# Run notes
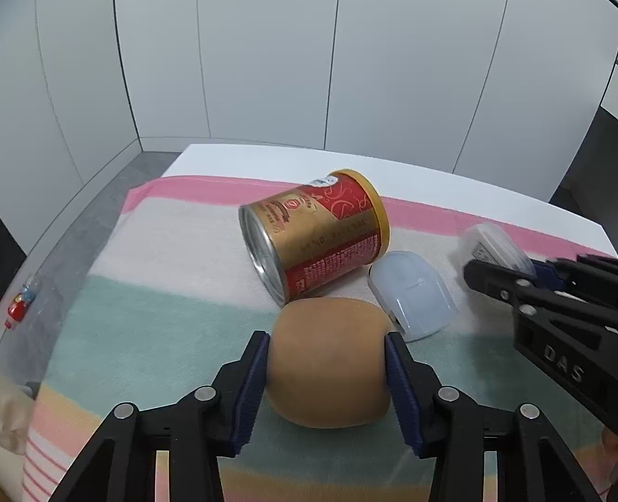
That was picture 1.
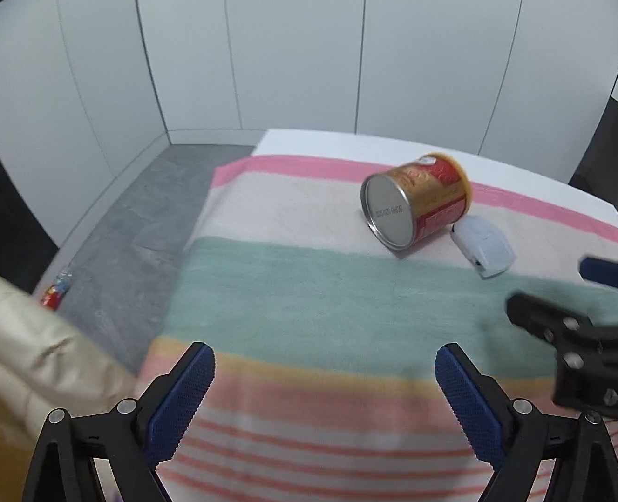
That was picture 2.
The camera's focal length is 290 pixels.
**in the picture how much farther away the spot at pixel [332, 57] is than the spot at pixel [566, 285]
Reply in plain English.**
The range offset of the spot at pixel [332, 57] beyond the spot at pixel [566, 285] is 60.6 centimetres.

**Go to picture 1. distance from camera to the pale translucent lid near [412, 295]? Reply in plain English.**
The distance between the lens and the pale translucent lid near [412, 295] is 14.6 centimetres.

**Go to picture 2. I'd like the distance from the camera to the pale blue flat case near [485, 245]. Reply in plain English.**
The photo places the pale blue flat case near [485, 245] at a depth of 18.3 centimetres.

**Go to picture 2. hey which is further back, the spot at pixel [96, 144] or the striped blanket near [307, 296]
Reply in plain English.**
Between the spot at pixel [96, 144] and the striped blanket near [307, 296], the one lying at greater depth is the spot at pixel [96, 144].

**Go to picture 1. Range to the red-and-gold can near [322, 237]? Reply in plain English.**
Relative to the camera, the red-and-gold can near [322, 237] sits at a depth of 12.3 centimetres.

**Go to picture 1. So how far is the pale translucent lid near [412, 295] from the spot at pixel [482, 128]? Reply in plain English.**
The Euclidean distance from the pale translucent lid near [412, 295] to the spot at pixel [482, 128] measures 87.8 centimetres.

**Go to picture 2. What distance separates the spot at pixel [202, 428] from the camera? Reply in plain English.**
The spot at pixel [202, 428] appears at a camera distance of 12.4 centimetres.

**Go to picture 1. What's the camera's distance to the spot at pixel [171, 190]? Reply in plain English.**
From the look of it, the spot at pixel [171, 190] is 21.9 centimetres from the camera.

